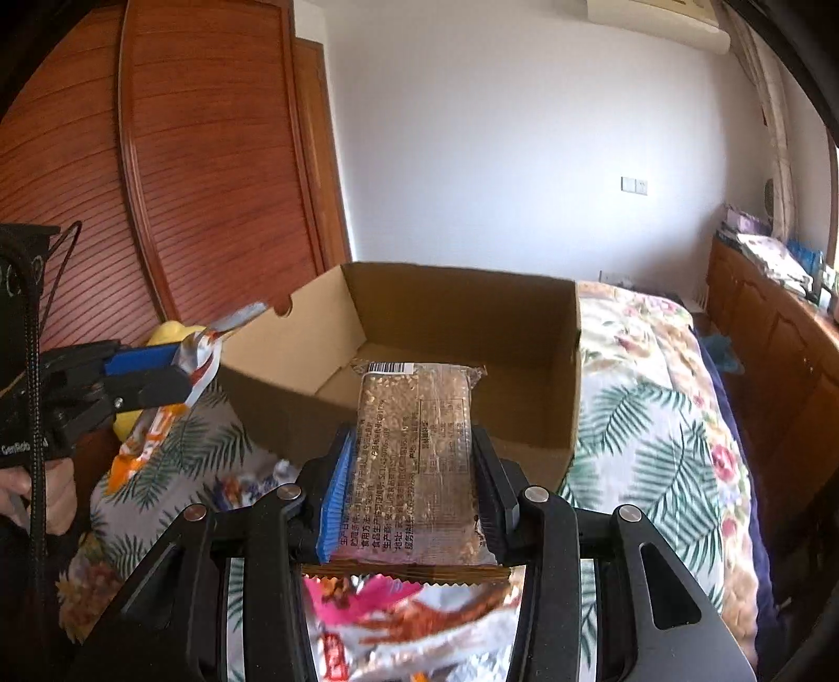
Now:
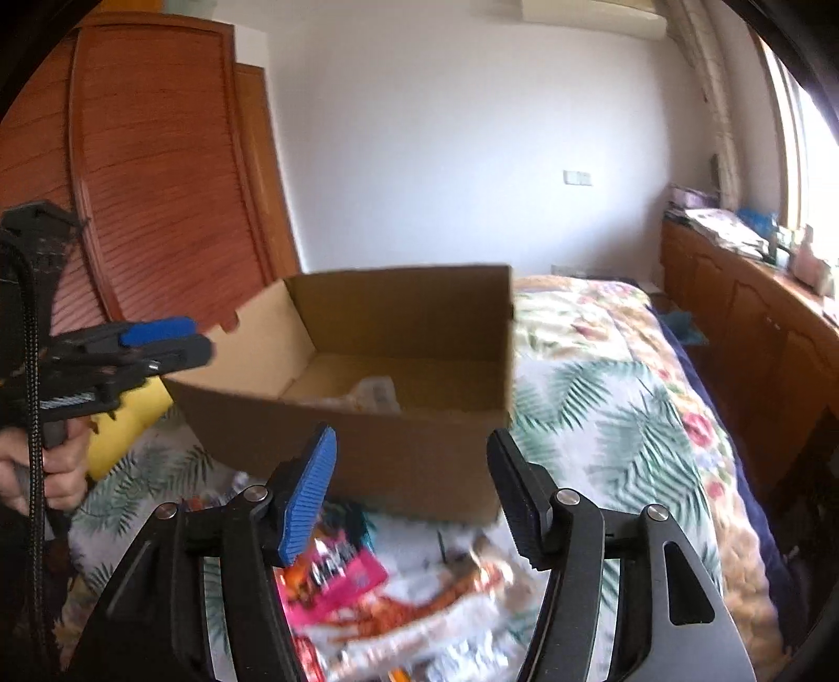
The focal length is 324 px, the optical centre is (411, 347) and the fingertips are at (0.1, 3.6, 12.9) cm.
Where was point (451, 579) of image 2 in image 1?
[483, 592]
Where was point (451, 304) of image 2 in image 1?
[513, 311]
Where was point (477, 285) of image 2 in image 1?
[541, 297]
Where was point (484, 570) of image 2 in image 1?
[515, 586]
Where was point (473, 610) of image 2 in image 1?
[498, 623]
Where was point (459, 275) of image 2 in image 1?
[523, 284]
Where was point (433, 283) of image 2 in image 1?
[495, 288]
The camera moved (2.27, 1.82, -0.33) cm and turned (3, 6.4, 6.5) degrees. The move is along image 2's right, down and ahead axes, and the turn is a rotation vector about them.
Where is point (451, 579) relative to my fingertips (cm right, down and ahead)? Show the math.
In image 1: (483, 592)
Lens distortion: too large to triangulate
Estimated depth ≈ 17.0 cm
Right of the camera ≈ 2.6 cm
Down from the camera ≈ 15.1 cm
From the fingertips = (right, down, depth) − fingertips = (2.6, 15.1, 17.0) − (0.1, 3.6, 12.9) = (2.5, 11.5, 4.1) cm
Between the fingers? no
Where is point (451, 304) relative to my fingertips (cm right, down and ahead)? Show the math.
In image 1: (513, 311)
Lens distortion: too large to triangulate
Estimated depth ≈ 36.6 cm
Right of the camera ≈ 4.6 cm
Down from the camera ≈ -5.0 cm
From the fingertips = (right, down, depth) − fingertips = (4.6, -5.0, 36.6) − (0.1, 3.6, 12.9) = (4.5, -8.6, 23.7) cm
Between the fingers? no
